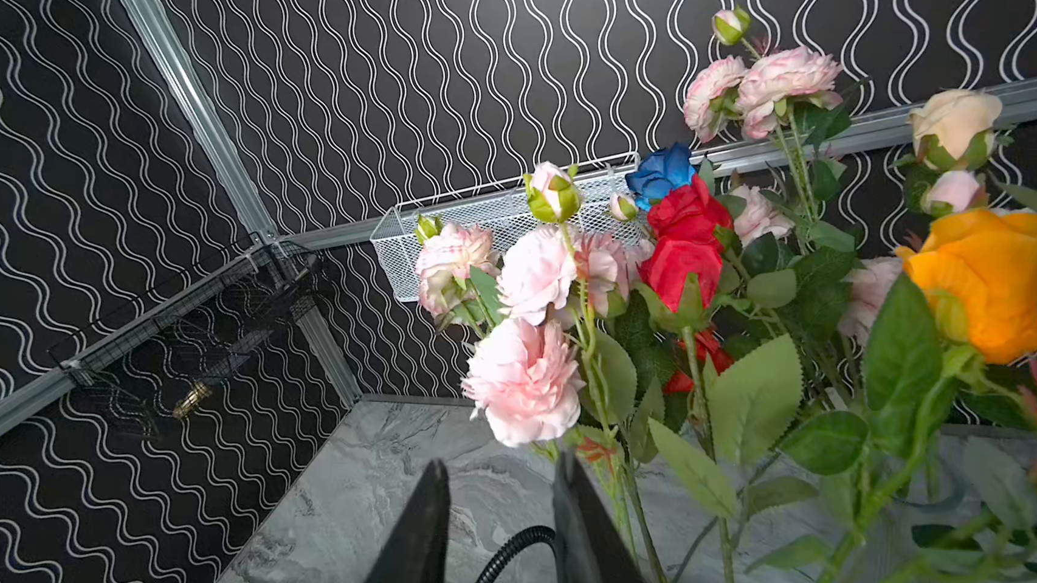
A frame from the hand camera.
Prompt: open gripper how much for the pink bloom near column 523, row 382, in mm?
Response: 67mm

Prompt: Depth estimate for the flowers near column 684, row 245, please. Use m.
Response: 0.281m

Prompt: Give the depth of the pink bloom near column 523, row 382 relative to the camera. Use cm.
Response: 22.9cm

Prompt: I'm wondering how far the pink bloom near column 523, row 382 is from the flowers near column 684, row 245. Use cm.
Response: 14.5cm

